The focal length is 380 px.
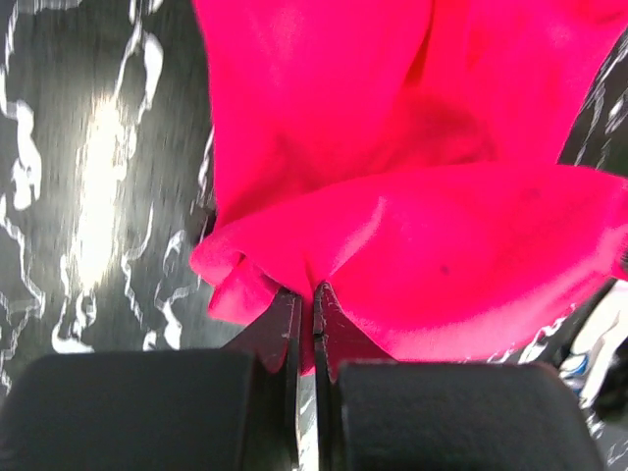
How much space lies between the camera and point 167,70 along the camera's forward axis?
7.88 inches

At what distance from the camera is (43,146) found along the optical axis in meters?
0.200

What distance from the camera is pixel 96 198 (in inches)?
8.55

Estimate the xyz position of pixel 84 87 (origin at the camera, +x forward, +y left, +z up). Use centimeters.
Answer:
(19.4, 11.8, 7.8)

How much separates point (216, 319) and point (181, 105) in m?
0.142

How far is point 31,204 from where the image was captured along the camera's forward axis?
21.0 cm

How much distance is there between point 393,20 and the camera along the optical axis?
0.200 meters

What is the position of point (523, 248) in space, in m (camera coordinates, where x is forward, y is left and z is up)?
(0.177, -0.097, -0.004)

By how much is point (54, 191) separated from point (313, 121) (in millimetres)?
149

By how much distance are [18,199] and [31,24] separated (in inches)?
3.53

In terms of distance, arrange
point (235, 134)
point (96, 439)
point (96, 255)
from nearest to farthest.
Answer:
point (96, 439) < point (235, 134) < point (96, 255)

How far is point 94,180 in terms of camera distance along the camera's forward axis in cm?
21.3

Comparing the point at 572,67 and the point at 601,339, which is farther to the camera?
the point at 601,339

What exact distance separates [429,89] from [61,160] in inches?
8.18

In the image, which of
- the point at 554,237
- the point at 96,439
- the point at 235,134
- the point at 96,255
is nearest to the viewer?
the point at 96,439

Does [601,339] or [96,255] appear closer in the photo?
[96,255]

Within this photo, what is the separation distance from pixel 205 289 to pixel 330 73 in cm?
15.6

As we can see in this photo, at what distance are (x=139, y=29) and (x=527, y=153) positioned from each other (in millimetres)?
239

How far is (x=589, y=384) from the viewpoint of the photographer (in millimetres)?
364

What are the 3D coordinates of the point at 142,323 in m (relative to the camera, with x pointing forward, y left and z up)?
(0.255, 0.116, -0.056)

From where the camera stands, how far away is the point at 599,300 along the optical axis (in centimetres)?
35.9

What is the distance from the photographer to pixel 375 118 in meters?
0.212

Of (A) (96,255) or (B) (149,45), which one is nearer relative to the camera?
(B) (149,45)
